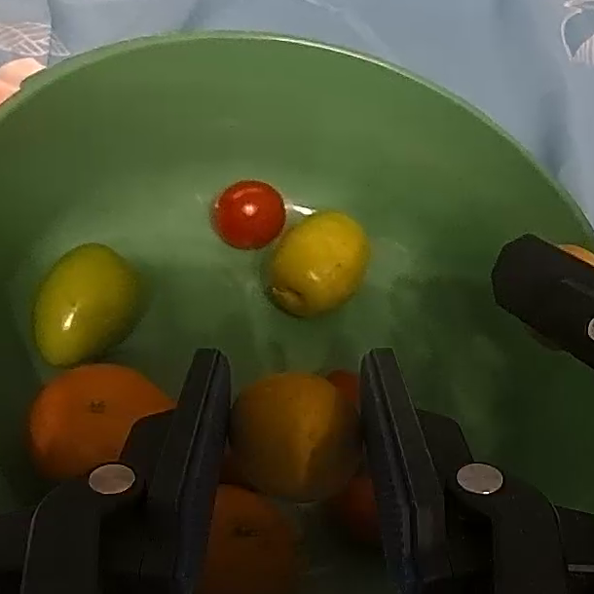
Q1. If paper is unrolled rightward across the image from beyond both, which of the green fruit at pixel column 84, row 305 or the cherry tomato at pixel column 249, row 212 vanishes under it first?
A1. the green fruit

Q2. Which half of a non-mirrored copy of this photo contains the green fruit at pixel column 84, row 305, left or right?
A2. left

Q3. Reading the picture as a north-up map, is the green fruit at pixel column 84, row 305 further north than the cherry tomato at pixel column 249, row 212?
A3. no

